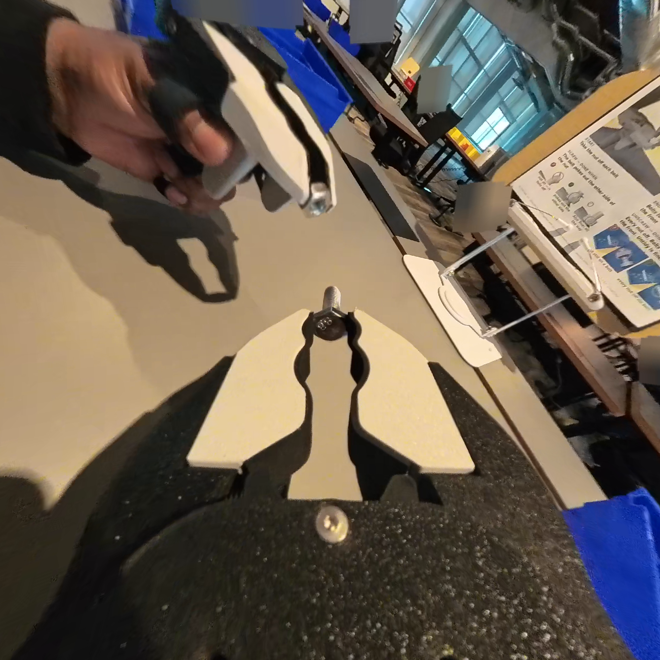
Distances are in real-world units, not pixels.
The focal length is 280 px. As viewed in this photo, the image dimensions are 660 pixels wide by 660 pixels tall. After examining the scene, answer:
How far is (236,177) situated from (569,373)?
174.6 centimetres

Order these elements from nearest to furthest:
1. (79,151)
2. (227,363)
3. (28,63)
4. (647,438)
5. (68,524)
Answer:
(227,363) < (68,524) < (28,63) < (79,151) < (647,438)

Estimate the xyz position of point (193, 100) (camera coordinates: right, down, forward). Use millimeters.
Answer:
(-65, -108, 131)

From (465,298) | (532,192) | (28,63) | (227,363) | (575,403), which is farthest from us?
(575,403)

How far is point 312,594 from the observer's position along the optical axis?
4.1 cm

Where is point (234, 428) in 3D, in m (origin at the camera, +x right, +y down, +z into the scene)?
(-0.024, 0.025, 0.069)

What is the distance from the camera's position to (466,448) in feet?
0.214

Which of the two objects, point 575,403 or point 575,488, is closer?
point 575,488

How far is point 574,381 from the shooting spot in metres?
1.360

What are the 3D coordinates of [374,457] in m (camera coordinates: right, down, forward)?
(0.011, 0.032, 0.070)

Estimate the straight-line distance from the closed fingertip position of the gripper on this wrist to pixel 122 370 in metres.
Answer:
0.128

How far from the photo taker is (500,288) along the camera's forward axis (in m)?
1.901

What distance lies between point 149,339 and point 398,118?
273.1cm

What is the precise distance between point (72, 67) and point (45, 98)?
1.10 inches

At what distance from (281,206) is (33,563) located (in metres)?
0.216

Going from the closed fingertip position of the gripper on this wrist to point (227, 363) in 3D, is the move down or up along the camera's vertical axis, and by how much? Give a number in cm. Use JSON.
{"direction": "down", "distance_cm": 2.1}

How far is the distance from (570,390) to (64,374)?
1.852 meters

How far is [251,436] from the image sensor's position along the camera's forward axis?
0.220 feet

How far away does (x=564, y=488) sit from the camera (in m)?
0.386

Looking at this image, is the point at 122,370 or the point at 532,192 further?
the point at 532,192

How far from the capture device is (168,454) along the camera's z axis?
0.207ft

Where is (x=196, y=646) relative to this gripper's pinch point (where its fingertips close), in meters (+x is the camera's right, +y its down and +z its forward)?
(-0.017, 0.052, -0.107)

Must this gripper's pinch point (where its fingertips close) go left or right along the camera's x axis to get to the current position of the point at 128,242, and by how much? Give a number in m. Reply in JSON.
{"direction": "left", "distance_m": 0.151}

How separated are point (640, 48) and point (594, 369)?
15.278 feet

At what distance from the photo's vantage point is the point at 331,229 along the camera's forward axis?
1.316ft

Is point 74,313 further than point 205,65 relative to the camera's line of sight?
Yes

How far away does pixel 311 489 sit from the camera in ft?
0.618
